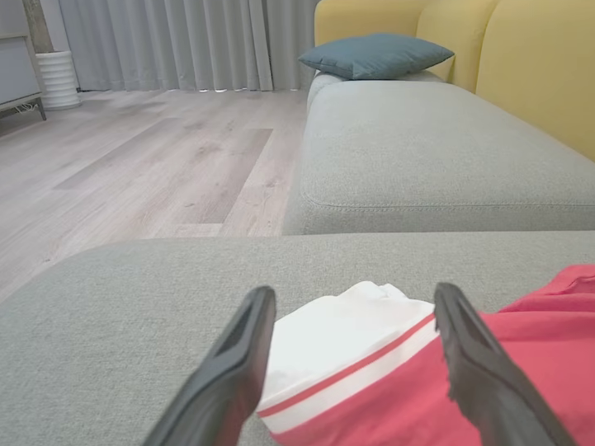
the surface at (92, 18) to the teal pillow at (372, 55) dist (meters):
2.93
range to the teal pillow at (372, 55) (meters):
1.57
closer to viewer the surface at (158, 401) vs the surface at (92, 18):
surface at (158, 401)
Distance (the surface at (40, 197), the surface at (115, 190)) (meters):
0.26
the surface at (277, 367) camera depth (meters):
0.21
